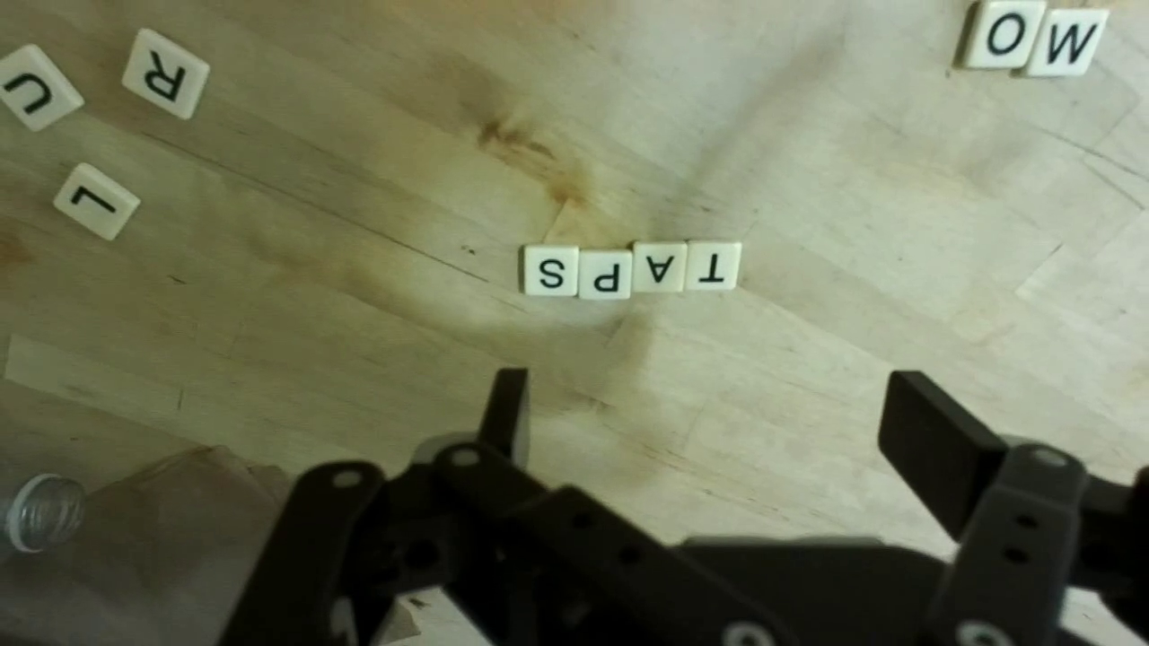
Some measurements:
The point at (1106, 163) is 0 centimetres above the table.
